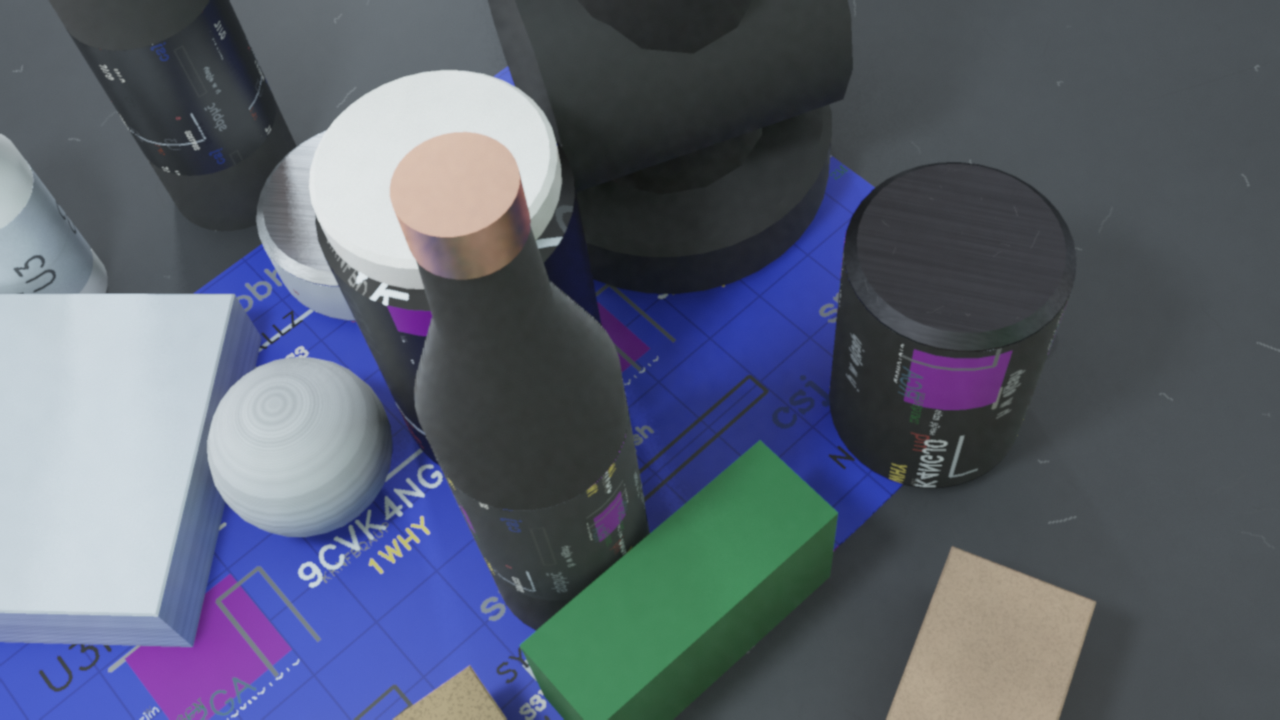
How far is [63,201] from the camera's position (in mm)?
613

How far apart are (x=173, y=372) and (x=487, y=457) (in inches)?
8.12

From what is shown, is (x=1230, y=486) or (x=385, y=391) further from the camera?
(x=385, y=391)

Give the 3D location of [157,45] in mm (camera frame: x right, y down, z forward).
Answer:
(-180, -117, 499)

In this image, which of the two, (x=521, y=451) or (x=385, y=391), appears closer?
(x=521, y=451)

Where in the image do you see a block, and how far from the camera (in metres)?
[688, 597], 0.432 metres

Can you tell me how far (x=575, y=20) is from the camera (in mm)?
459

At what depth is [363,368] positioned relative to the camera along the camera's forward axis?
0.553 m

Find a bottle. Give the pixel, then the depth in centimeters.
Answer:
[515,382], 34.8 centimeters

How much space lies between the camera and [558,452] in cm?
36.7

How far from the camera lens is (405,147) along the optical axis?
0.416 metres

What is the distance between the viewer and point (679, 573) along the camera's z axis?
436mm

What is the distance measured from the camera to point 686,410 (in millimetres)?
532

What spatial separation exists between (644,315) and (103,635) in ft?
0.789

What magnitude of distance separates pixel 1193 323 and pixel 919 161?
0.436 feet

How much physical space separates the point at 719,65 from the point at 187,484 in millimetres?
246

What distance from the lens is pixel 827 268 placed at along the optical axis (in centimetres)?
56.1

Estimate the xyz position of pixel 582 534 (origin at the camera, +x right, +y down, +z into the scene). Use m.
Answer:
(-0.018, 0.054, 0.413)
